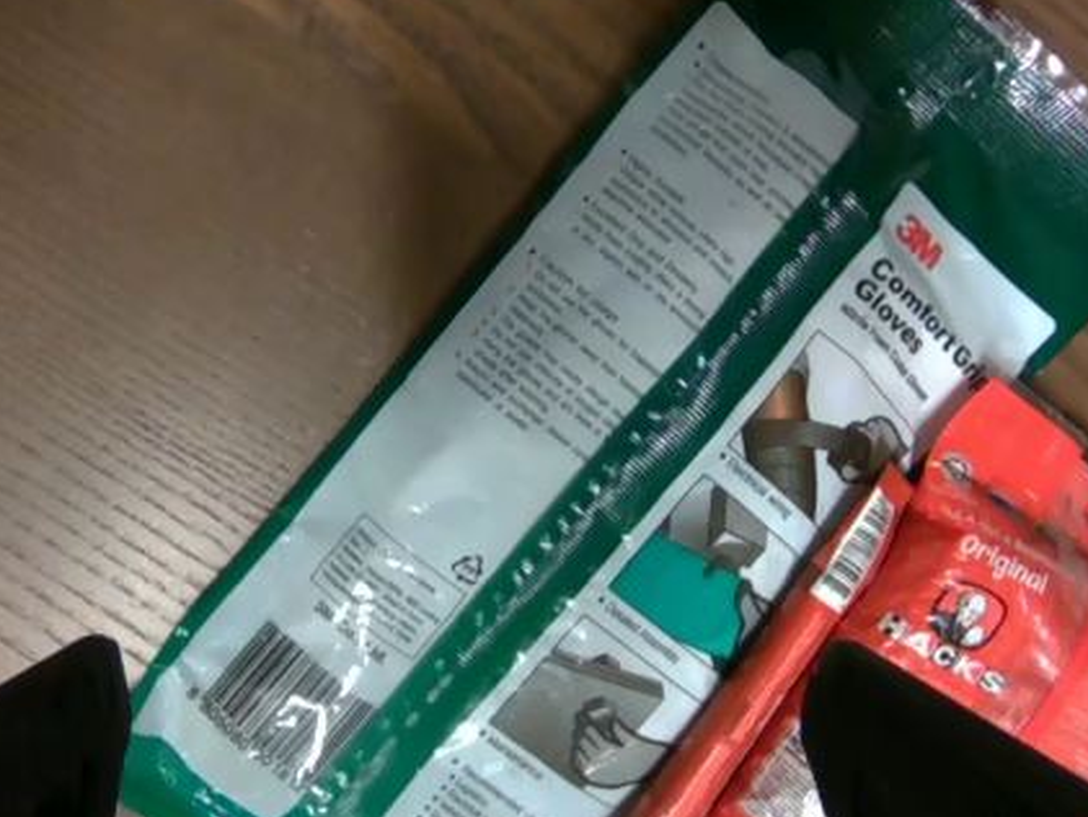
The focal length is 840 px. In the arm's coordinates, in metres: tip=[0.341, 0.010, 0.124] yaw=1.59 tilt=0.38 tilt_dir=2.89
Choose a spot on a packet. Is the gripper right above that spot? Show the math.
Packet: pixel (854, 210)
Where the gripper would land: (408, 482)
Error right in the image: about 0.114 m
Error up in the image: about 0.070 m
Image right, in the arm's axes = (cos(yaw), sin(yaw)) = (cos(1.59), sin(1.59)) = (-0.019, 1.000)
Image up, in the arm's axes = (-sin(yaw), cos(yaw)) = (-1.000, -0.019)
Move = error right * image right + error up * image up = 0.114 * (-0.019, 1.000) + 0.070 * (-1.000, -0.019) = (-0.072, 0.113) m
New position = tip + move = (0.341, 0.010) + (-0.072, 0.113) = (0.269, 0.123) m
Distance to move = sqrt((-0.072)^2 + 0.113^2) = 0.134 m
Lined up (within 0.02 m)? 0.134 >= 0.02, so no
